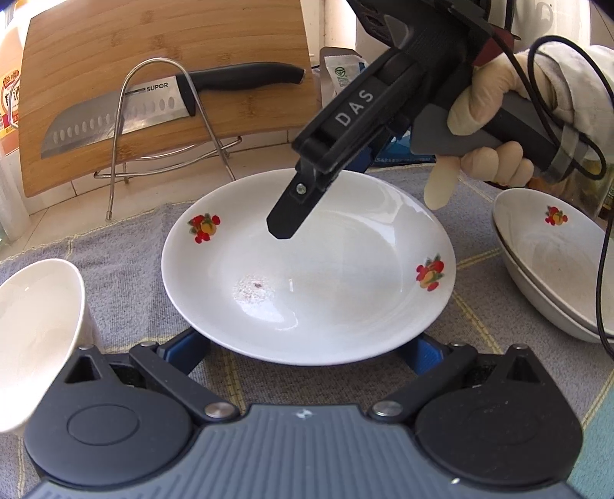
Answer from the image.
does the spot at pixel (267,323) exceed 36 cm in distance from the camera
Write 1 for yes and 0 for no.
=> 0
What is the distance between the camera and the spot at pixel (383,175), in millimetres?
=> 311
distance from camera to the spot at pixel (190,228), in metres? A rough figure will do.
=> 0.19
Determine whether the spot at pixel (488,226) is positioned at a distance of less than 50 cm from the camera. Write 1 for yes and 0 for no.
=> 1
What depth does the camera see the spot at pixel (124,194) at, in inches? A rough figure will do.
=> 12
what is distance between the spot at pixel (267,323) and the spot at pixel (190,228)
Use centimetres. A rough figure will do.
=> 9
